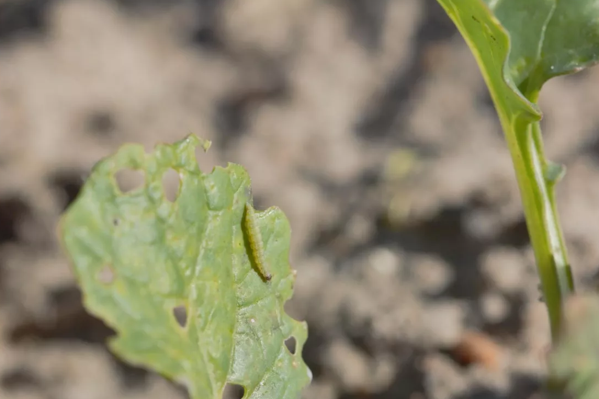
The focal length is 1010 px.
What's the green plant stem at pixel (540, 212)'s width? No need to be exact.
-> 4 millimeters
